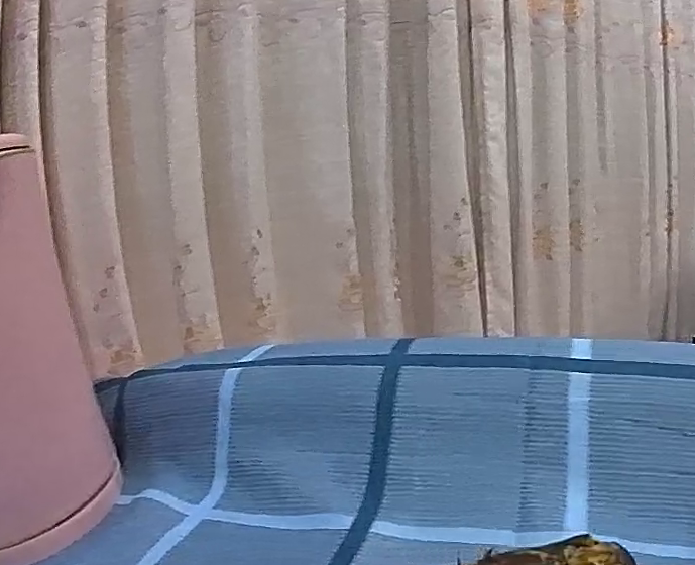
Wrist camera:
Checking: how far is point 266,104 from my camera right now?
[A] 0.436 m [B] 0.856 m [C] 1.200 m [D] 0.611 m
[C] 1.200 m
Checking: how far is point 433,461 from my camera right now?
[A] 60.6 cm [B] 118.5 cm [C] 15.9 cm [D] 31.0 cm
[D] 31.0 cm
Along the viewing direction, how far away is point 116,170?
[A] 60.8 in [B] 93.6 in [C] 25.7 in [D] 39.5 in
[D] 39.5 in
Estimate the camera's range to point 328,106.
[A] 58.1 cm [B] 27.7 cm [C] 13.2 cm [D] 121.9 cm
[D] 121.9 cm
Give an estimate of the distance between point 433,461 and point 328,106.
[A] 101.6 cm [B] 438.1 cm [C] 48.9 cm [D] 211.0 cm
[A] 101.6 cm
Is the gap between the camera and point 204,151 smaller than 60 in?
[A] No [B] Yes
[B] Yes
